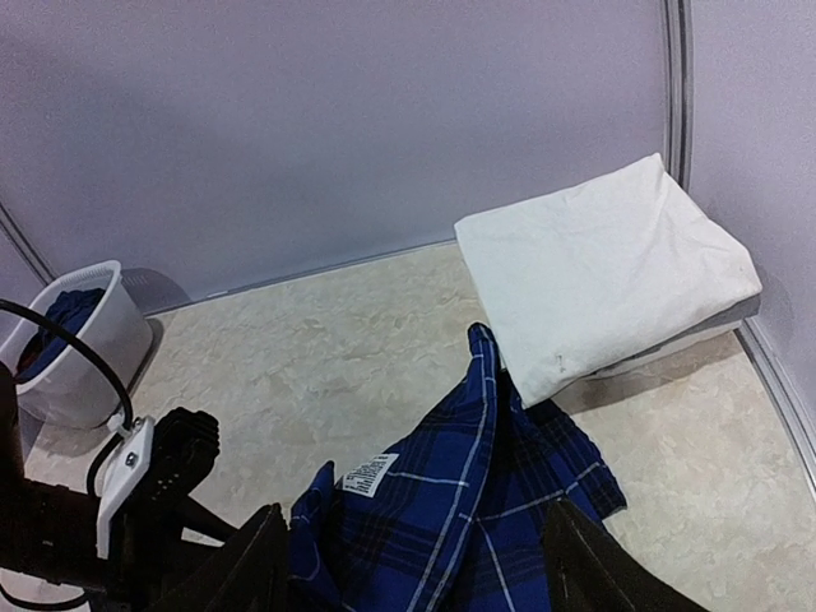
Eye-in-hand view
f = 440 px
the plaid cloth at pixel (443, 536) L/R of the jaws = right
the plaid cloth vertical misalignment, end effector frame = down 18cm
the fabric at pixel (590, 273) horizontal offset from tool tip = right 17cm
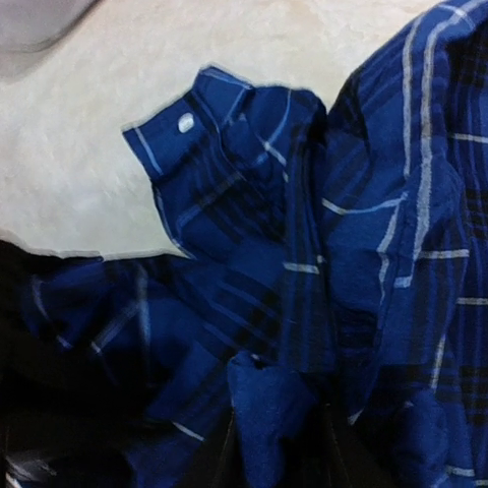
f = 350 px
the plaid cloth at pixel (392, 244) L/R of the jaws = right
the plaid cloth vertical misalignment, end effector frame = up 4cm
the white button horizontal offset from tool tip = left 7cm
